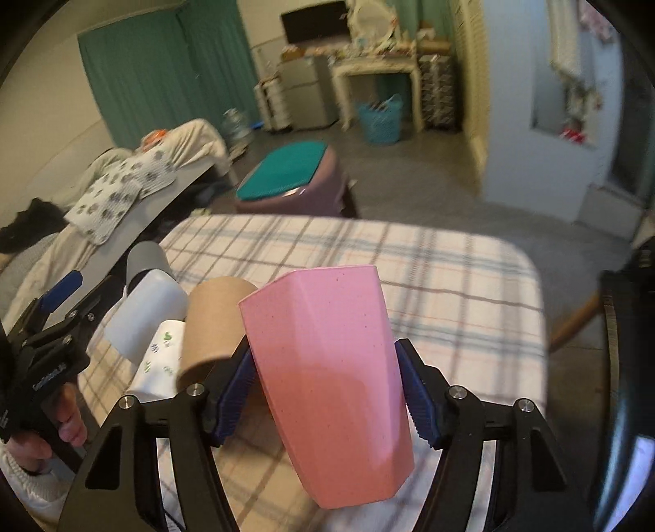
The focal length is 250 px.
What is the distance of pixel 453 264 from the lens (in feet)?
0.780

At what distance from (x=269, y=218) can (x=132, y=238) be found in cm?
119.4

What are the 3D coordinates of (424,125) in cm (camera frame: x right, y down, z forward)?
(85.3, -131.8, 181.7)

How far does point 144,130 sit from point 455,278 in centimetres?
334.2

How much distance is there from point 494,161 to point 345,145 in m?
1.237

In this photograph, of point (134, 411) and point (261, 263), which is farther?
point (261, 263)

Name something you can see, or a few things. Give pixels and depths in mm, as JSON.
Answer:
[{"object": "pink faceted cup", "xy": [327, 368], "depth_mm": 84}, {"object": "plaid table", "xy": [450, 278], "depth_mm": 228}]

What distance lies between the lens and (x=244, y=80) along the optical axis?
2.384 meters

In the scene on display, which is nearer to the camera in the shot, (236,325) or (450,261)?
(236,325)

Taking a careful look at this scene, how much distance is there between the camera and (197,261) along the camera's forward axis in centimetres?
33.9

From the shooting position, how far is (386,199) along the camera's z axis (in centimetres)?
122.5

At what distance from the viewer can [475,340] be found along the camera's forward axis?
18.2 cm

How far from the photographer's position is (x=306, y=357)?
83 mm

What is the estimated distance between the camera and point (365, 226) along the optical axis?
30.4 centimetres

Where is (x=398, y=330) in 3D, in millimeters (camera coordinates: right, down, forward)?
(61, 47, 207)

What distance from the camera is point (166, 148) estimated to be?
112.3 centimetres

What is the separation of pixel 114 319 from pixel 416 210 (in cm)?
118.8

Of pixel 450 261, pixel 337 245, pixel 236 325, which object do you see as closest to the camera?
pixel 236 325
